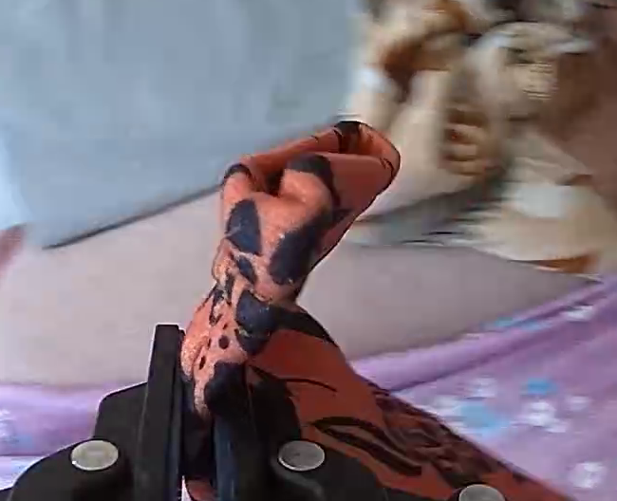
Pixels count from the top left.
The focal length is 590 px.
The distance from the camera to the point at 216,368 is 9.3 cm.
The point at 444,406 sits 49.5 cm from the camera.
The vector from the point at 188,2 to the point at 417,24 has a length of 24.1 cm.
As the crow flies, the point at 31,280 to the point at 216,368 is 59.5 cm.
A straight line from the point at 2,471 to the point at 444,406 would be 47.2 cm long.
